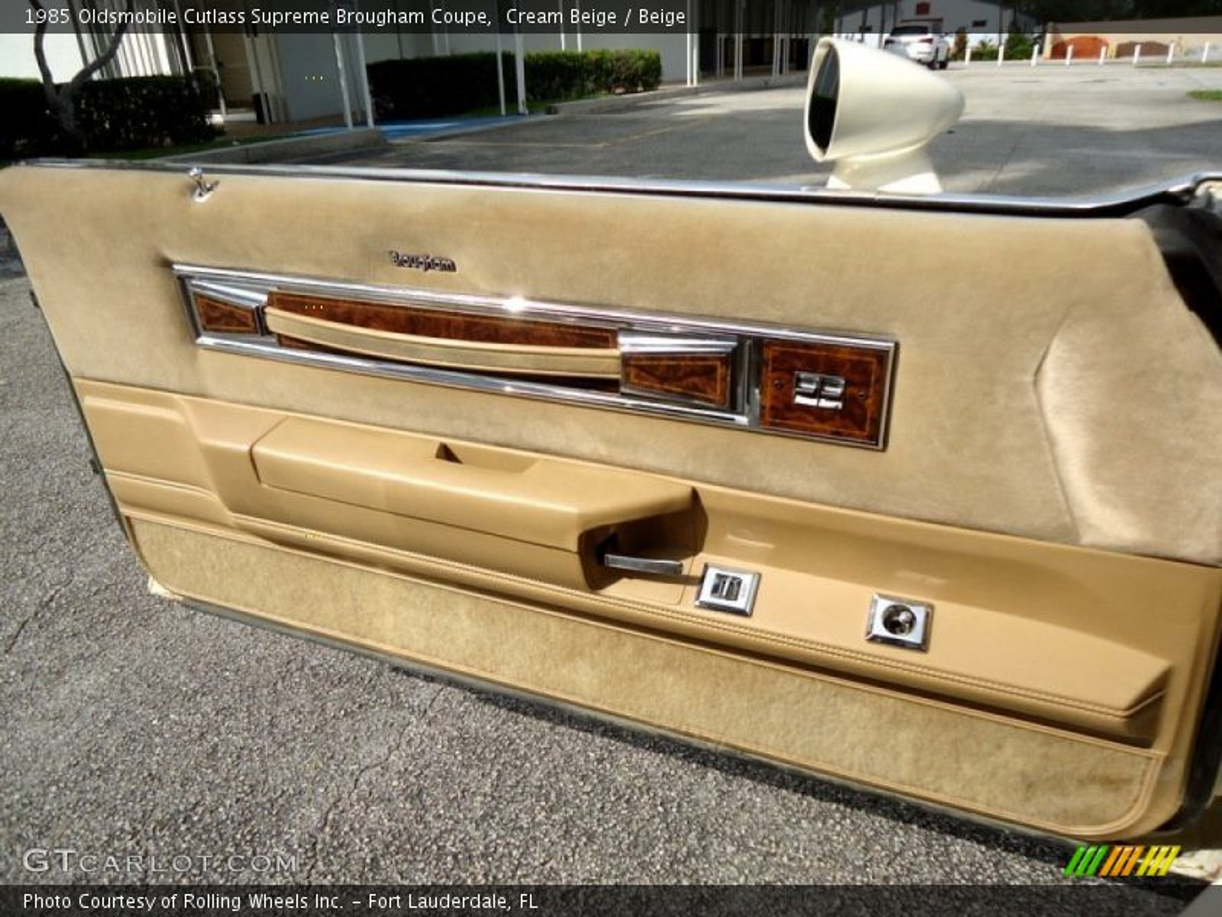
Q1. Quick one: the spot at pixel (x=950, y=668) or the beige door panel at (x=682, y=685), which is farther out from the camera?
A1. beige door panel at (x=682, y=685)

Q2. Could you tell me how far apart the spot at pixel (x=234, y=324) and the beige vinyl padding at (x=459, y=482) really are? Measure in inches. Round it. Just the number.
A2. 13

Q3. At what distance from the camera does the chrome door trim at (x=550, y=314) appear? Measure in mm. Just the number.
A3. 1119

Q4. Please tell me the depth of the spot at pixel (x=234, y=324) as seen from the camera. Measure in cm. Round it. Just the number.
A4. 128

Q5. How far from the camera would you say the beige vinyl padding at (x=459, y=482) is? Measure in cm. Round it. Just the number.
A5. 117

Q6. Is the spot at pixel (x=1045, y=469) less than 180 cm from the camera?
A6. Yep.

